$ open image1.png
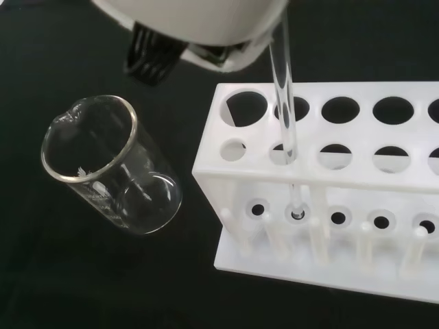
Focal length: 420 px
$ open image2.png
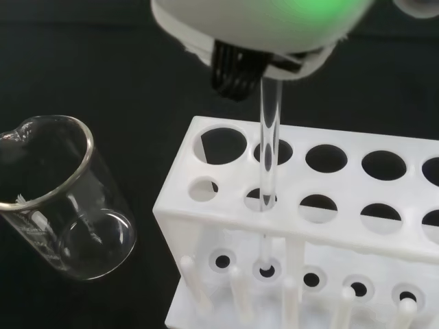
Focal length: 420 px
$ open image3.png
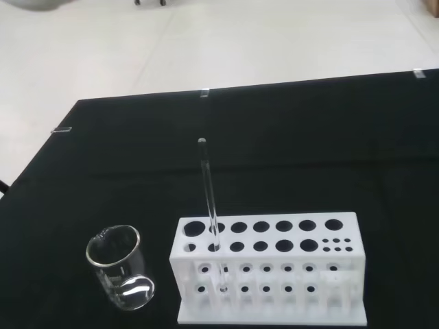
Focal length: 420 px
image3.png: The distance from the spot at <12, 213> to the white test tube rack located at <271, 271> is 20.0 inches.
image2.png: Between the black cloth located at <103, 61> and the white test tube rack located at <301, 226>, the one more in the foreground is the white test tube rack.
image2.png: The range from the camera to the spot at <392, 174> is 12.4 inches.
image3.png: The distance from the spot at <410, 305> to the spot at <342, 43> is 105.5 inches.
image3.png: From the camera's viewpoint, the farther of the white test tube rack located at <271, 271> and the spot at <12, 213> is the spot at <12, 213>.
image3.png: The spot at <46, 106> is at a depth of 98.6 inches.
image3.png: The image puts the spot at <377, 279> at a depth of 21.5 inches.
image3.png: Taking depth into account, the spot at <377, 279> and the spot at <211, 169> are 13.9 inches apart.
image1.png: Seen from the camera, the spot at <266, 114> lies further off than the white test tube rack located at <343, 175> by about 1.4 inches.
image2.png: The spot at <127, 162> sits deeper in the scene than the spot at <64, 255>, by 3.6 inches.
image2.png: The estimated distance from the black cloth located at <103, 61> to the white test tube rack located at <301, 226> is 13.2 inches.
